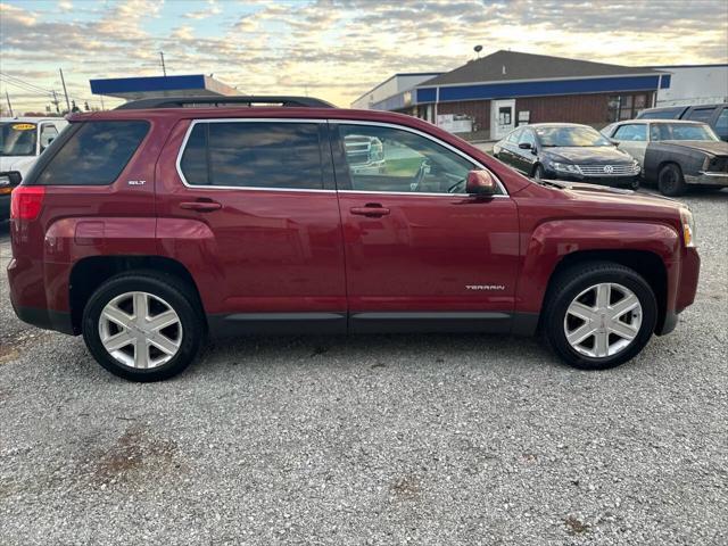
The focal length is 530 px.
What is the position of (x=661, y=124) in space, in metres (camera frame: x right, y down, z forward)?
(6.68, -3.33, 11.88)

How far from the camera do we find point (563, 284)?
140 inches

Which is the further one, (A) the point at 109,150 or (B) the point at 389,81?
(B) the point at 389,81

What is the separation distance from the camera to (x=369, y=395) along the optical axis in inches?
134

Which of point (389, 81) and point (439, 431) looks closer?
point (439, 431)

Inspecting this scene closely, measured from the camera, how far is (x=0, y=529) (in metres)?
2.32

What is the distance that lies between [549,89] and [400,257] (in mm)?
38862

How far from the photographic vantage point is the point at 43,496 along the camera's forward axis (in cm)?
253

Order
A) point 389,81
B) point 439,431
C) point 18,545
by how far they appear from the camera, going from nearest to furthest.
point 18,545, point 439,431, point 389,81

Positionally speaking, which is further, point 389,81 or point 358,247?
point 389,81

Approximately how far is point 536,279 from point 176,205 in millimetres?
2404

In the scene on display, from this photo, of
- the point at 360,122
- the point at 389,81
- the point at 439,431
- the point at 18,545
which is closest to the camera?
the point at 18,545

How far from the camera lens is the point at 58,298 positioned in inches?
139

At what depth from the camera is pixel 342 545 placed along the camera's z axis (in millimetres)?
2184

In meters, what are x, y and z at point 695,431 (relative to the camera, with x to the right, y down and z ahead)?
(1.83, 0.88, 2.92)

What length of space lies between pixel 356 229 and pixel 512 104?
3821 centimetres

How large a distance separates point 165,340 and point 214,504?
4.75 ft

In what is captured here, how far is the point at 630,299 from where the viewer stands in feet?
11.7

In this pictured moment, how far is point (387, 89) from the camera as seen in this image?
60969 mm

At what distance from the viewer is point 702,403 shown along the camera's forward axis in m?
3.21

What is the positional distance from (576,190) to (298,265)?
2.07 meters

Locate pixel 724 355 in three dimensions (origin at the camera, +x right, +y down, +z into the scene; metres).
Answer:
(2.63, 0.60, 3.87)

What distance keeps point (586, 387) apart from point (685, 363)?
2.93ft
